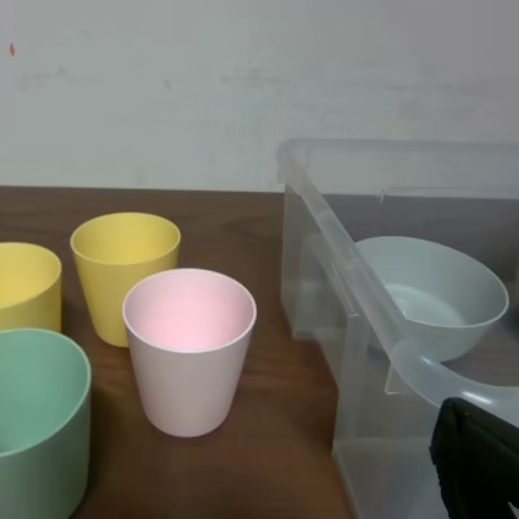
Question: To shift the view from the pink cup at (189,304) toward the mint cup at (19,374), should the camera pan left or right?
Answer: Left

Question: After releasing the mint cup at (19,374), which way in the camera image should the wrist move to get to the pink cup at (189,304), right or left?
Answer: Right

